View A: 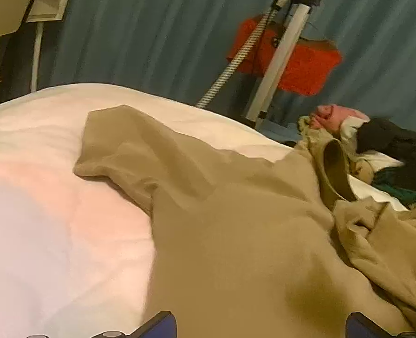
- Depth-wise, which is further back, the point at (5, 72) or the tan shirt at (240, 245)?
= point at (5, 72)
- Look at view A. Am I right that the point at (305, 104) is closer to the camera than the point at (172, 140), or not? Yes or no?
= No
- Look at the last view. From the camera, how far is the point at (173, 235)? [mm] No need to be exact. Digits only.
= 261
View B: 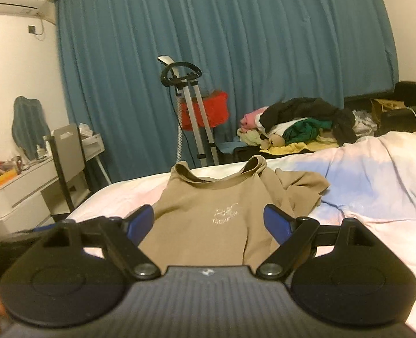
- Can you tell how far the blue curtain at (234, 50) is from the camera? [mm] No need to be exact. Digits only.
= 1427
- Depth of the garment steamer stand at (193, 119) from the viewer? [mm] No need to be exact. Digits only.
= 1141
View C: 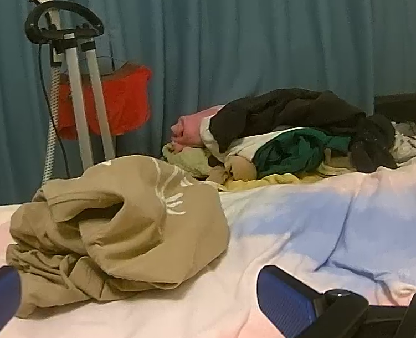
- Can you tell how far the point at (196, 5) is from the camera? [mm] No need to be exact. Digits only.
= 1542
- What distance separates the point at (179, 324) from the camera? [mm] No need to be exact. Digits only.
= 340
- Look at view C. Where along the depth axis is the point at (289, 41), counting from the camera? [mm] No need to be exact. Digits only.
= 1610
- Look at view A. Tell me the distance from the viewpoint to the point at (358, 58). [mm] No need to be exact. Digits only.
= 1394
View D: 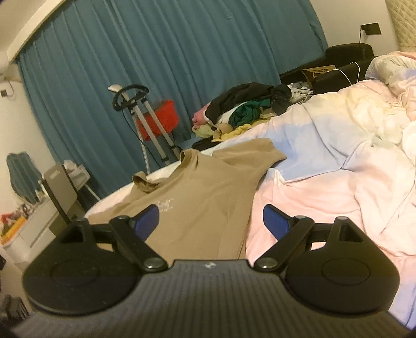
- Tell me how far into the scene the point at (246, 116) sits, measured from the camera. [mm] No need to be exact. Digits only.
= 1208
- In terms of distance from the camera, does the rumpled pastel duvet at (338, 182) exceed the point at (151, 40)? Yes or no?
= No
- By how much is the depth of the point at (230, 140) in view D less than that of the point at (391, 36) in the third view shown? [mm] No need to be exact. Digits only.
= 973
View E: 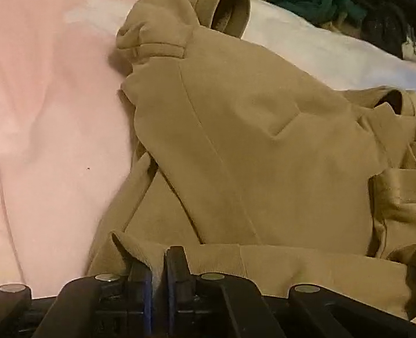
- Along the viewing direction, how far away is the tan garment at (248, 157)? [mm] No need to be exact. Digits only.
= 199
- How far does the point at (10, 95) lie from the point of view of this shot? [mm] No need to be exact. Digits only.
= 224
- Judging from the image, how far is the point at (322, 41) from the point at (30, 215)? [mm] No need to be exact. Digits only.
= 393
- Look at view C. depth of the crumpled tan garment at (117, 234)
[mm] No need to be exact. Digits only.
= 379
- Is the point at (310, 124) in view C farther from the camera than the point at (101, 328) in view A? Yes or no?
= Yes
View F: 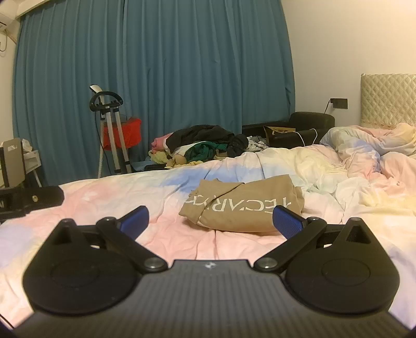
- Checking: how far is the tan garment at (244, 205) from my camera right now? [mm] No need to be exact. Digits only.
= 416
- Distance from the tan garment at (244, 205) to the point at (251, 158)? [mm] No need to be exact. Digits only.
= 375
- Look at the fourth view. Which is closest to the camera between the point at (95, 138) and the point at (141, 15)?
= point at (141, 15)
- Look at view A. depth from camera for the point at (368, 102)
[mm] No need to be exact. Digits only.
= 1454
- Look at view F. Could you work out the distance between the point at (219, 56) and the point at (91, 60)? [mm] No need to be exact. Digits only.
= 1237
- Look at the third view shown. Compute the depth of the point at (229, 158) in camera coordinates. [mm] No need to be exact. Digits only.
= 1258
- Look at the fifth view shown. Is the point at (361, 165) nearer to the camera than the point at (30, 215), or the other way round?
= point at (30, 215)
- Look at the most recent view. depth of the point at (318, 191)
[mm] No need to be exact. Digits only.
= 473
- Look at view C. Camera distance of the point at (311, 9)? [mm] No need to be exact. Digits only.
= 1585
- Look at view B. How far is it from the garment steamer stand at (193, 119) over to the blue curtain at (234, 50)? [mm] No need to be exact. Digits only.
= 738
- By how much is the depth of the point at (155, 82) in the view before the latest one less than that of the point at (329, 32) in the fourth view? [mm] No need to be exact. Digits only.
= 1059
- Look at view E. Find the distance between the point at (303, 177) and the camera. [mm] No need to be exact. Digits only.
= 206
